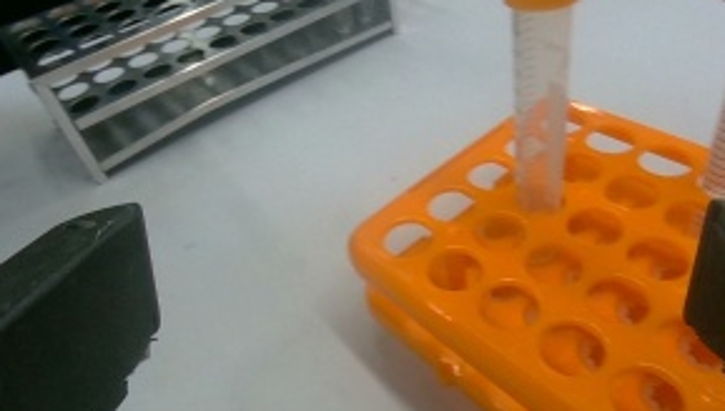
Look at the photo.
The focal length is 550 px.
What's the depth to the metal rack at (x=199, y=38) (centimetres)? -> 36.5cm or so.
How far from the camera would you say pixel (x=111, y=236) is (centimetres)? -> 7.6cm.
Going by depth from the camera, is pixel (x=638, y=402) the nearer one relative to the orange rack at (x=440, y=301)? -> Yes.
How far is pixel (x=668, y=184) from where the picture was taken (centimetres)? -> Somewhere near 18.9cm.
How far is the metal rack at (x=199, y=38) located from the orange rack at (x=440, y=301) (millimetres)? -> 274mm or so.
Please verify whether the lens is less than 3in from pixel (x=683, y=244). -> No.
